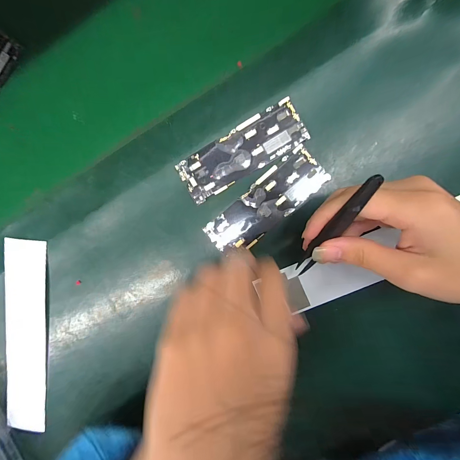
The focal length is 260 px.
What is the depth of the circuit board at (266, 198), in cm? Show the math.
Endpoints: (215, 247), (316, 160)
Physical span ≈ 12.8 cm
Apparent span = √((316 - 215)² + (247 - 160)²) = 133 px
Depth = focal length × physical span / apparent span = 260 × 12.8 / 133 = 25.0 cm
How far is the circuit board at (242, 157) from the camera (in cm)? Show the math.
Endpoints: (185, 184), (299, 117)
Physical span ≈ 12.6 cm
Apparent span = √((299 - 185)² + (184 - 117)²) = 132 px
Depth = focal length × physical span / apparent span = 260 × 12.6 / 132 = 24.8 cm
